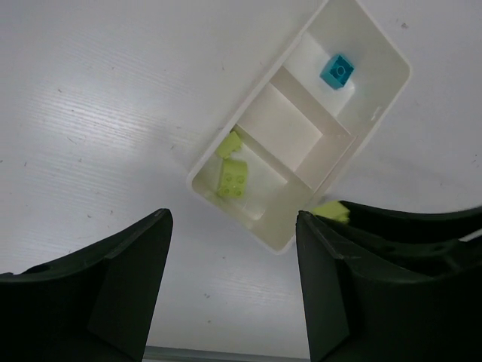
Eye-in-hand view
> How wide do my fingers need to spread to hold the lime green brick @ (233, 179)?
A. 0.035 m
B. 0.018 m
A
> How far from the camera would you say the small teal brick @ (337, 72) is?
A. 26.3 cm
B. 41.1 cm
B
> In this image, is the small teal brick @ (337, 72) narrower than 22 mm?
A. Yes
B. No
B
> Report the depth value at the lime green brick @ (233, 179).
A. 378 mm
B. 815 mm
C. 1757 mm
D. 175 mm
A
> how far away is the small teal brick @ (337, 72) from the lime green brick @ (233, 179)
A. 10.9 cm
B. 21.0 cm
B
